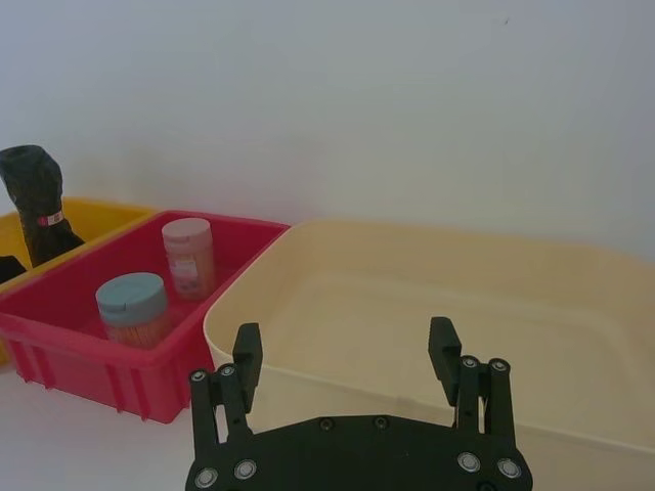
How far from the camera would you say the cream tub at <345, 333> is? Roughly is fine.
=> 403 millimetres
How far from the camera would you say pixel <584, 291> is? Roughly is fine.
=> 417 millimetres
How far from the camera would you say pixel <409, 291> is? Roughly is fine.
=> 464 millimetres
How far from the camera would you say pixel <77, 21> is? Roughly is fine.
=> 460 millimetres
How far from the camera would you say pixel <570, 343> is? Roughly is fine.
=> 388 millimetres
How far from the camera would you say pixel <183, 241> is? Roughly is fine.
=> 414 millimetres
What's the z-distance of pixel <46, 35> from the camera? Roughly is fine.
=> 477 millimetres
